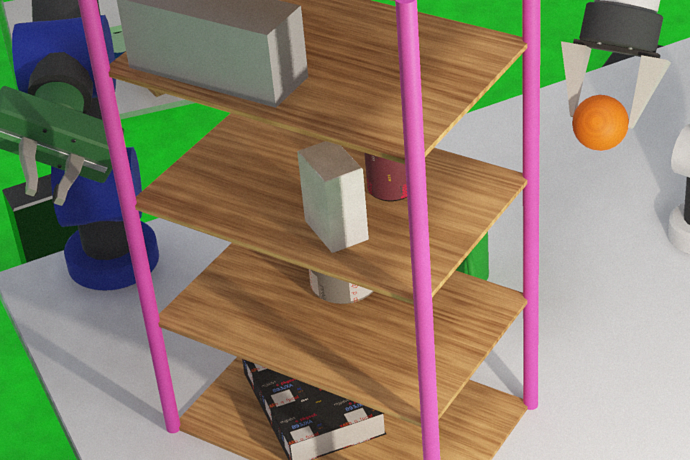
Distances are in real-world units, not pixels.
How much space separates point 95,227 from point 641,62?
0.785 meters

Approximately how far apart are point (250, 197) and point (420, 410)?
290mm

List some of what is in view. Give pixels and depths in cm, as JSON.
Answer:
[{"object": "box", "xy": [333, 195], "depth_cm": 152.0}]

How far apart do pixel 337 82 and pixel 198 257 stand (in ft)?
2.226

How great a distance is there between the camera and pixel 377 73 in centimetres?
150.8

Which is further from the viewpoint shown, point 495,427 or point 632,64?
point 632,64

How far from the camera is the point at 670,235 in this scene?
2064 mm

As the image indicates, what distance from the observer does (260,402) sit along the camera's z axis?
187.3 centimetres

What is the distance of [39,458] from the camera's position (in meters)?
2.899

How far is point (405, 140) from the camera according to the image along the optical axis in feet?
4.478

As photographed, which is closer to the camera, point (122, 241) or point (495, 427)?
point (495, 427)

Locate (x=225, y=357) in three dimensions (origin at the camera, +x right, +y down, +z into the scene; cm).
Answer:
(-15.3, 16.3, 196.0)

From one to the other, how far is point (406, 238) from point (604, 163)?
73.4 cm

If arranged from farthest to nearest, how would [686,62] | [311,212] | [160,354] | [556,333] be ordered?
[686,62] > [556,333] > [160,354] > [311,212]

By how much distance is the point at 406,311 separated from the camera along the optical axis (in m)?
1.739

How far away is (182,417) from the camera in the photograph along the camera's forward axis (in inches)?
73.71

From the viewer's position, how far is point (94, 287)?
2077 mm

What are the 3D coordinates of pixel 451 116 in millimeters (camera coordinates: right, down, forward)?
(99, -107, 1441)
